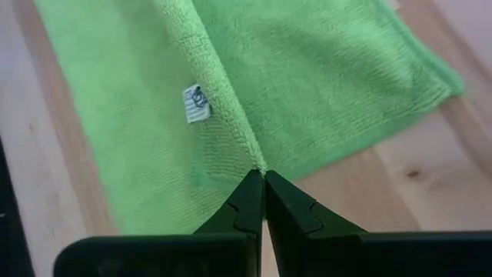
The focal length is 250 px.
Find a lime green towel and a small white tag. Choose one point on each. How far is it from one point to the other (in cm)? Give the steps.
Lime green towel: at (254, 85), depth ≈ 14.5 cm
Small white tag: at (194, 103), depth ≈ 15.6 cm
Gap across the image ≈ 3.8 cm
Depth gap = 15.6 - 14.5 = 1.1 cm
Straight-line distance = sqrt(gap across the image^2 + depth gap^2) = sqrt(3.8^2 + 1.1^2) = 4.0 cm
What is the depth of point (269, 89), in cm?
14.3
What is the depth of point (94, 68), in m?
0.193
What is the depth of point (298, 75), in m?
0.138
